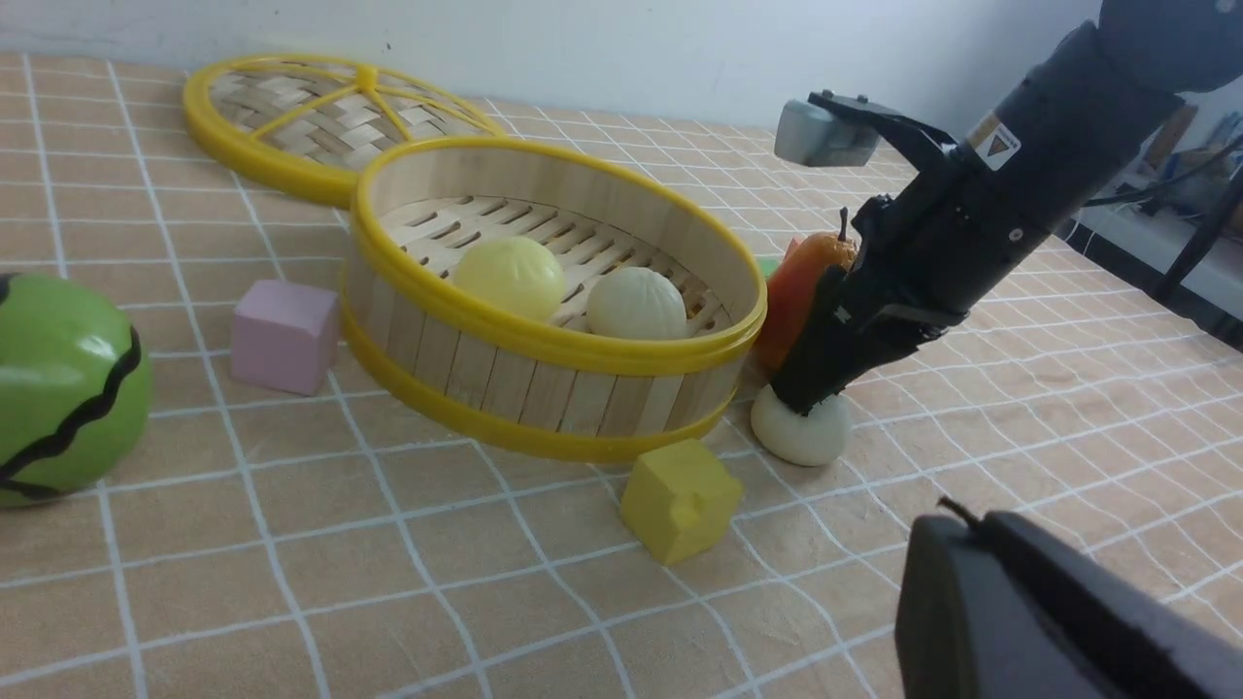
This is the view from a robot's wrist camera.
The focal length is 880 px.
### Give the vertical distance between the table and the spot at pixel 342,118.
2.9 centimeters

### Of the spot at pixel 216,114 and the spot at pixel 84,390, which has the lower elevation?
the spot at pixel 216,114

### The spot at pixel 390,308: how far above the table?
3.9 centimeters

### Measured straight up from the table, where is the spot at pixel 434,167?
4.9 centimeters

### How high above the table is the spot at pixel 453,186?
3.5 centimeters

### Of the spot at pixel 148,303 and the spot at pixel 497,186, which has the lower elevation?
the spot at pixel 148,303

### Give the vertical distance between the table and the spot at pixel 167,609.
0.0 centimeters

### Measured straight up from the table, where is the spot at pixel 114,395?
5.0 centimeters

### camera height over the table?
25.1 centimeters

